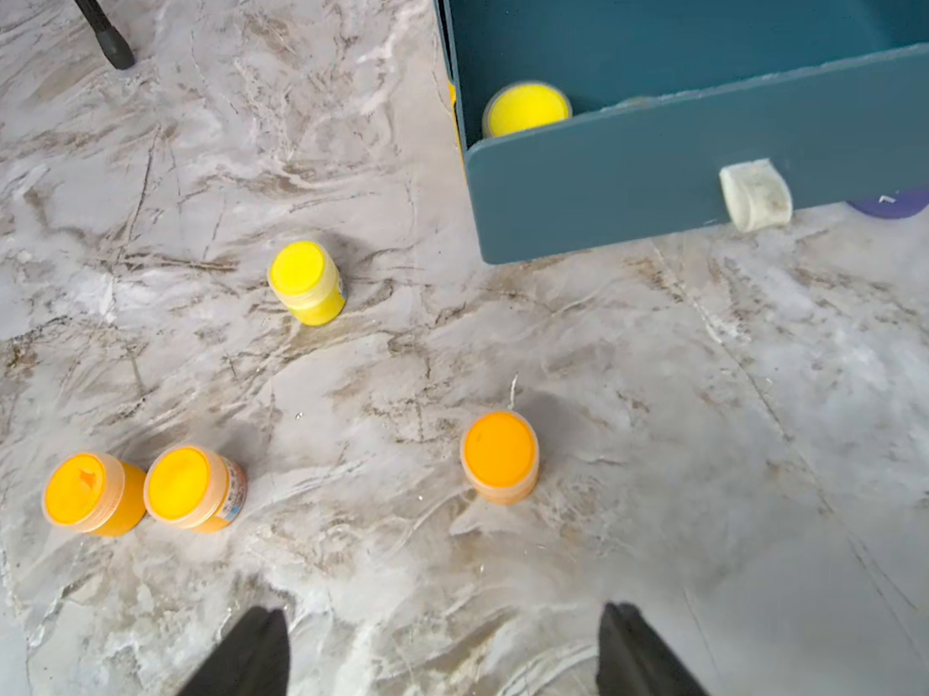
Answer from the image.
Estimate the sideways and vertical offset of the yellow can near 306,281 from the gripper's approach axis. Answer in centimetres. left 7 centimetres, down 3 centimetres
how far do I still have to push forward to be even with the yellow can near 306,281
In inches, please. around 8 inches
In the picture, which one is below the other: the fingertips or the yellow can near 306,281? the fingertips
